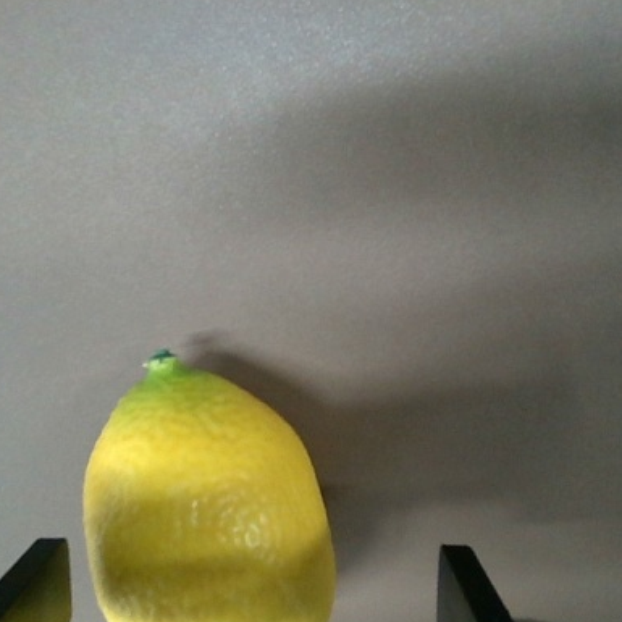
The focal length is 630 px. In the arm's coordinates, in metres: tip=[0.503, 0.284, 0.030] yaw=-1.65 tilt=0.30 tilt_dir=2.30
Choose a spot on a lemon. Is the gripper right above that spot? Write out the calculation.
Lemon: pixel (209, 527)
Where the gripper would land: (254, 574)
Gap right in the image ~ -0.004 m
Gap up in the image ~ 0.027 m
Image right, in the arm's axes = (cos(yaw), sin(yaw)) = (cos(-1.65), sin(-1.65)) = (-0.079, -0.997)
Image up, in the arm's axes = (-sin(yaw), cos(yaw)) = (0.997, -0.079)
Move = gap right * image right + gap up * image up = -0.004 * (-0.079, -0.997) + 0.027 * (0.997, -0.079) = (0.027, 0.002) m
Target = tip + move = (0.503, 0.284) + (0.027, 0.002) = (0.530, 0.286) m
Distance to move = sqrt(0.027**2 + 0.002**2) = 0.027 m
Lined up (within 0.02 m)? 0.027 >= 0.02, so no
